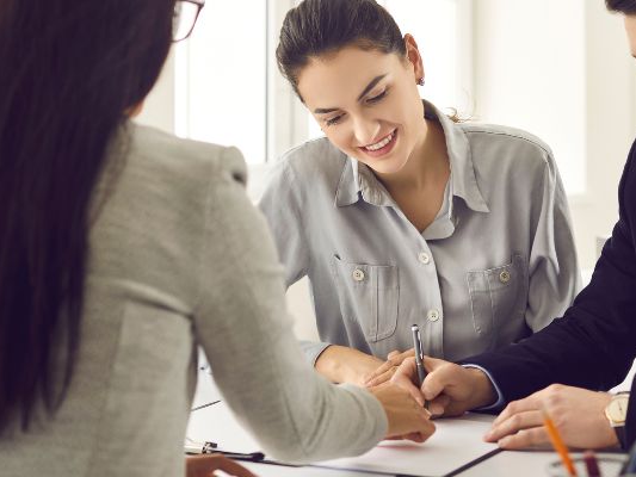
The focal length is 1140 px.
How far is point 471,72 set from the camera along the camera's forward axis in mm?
4511

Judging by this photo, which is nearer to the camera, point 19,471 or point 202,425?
point 19,471

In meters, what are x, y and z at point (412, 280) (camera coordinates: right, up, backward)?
(0.16, -0.07, -1.93)

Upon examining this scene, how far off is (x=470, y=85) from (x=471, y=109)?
141 mm

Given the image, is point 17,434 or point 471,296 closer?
point 17,434

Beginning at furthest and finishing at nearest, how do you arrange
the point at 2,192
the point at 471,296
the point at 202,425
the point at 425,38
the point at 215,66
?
the point at 425,38 > the point at 215,66 > the point at 471,296 > the point at 202,425 > the point at 2,192

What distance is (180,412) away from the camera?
919 mm

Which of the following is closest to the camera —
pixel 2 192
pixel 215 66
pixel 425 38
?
pixel 2 192

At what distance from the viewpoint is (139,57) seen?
912 mm

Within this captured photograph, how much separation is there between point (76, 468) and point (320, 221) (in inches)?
45.2

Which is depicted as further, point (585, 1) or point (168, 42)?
point (585, 1)

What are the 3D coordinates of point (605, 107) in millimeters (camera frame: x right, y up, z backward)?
(1138, 517, -4486)

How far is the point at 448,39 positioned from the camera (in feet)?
14.4

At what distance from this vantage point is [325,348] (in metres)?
1.87

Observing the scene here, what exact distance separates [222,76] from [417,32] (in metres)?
1.09

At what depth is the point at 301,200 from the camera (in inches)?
78.5

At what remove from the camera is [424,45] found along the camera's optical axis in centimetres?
425

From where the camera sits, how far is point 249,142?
137 inches

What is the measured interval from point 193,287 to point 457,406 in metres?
0.73

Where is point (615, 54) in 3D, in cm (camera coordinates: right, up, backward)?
(118, 73, -448)

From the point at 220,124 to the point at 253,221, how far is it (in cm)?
249

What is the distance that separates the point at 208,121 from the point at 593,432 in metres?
2.19

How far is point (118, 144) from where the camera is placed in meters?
0.88
